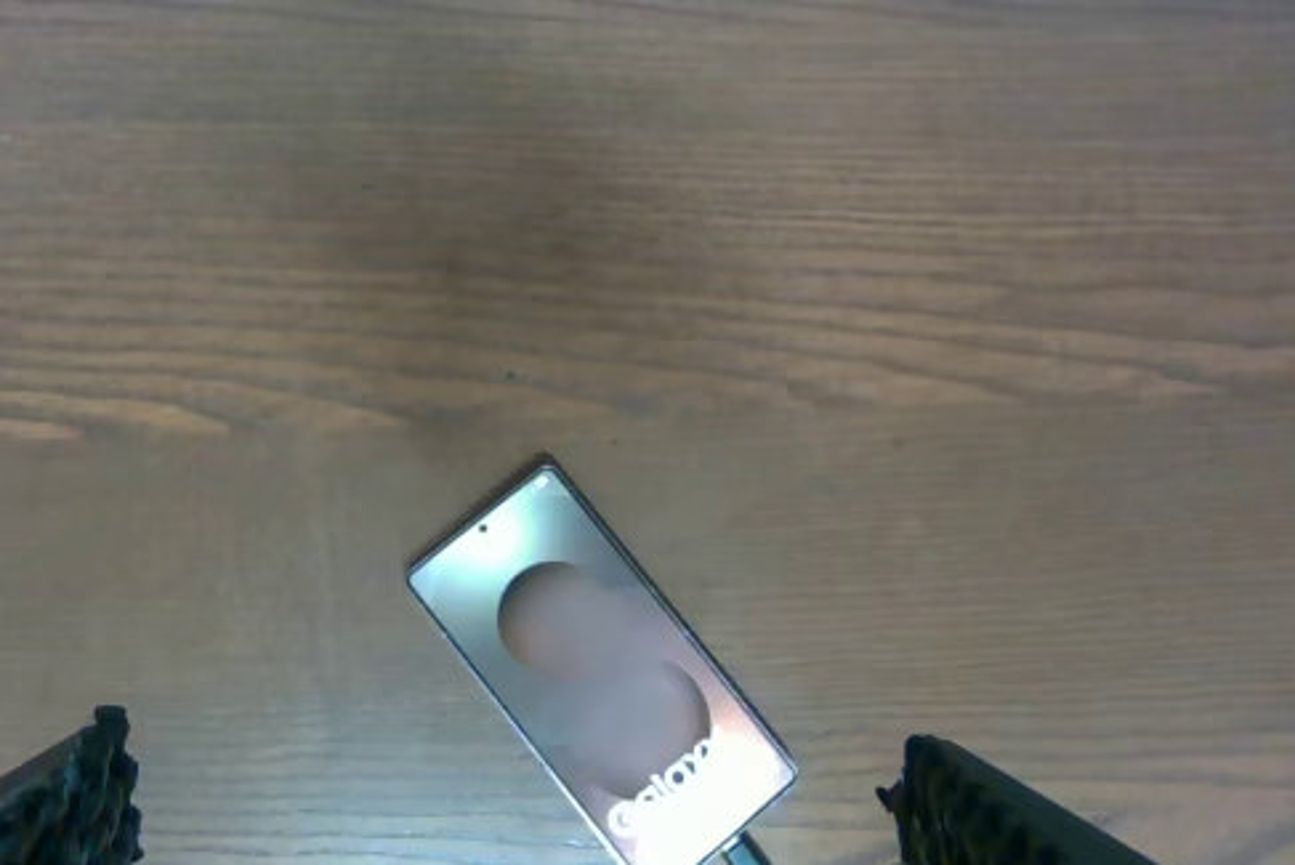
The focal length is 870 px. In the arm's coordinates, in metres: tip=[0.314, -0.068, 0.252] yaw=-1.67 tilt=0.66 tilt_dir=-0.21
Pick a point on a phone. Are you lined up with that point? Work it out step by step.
Phone: at (658, 749)
Going straight down, the gripper lands at: (476, 689)
Error right in the image ≈ 0.074 m
Error up in the image ≈ -0.023 m
Image right, in the arm's axes = (cos(yaw), sin(yaw)) = (cos(-1.67), sin(-1.67)) = (-0.099, -0.995)
Image up, in the arm's axes = (-sin(yaw), cos(yaw)) = (0.995, -0.099)
Move = error right · image right + error up · image up = 0.074 · (-0.099, -0.995) + (-0.023) · (0.995, -0.099) = (-0.030, -0.071) m
Target = tip + move = (0.314, -0.068) + (-0.030, -0.071) = (0.284, -0.139) m
Distance to move = √((-0.030)² + (-0.071)²) = 0.077 m
Lined up (within 0.02 m)? 0.077 ≥ 0.02, so no
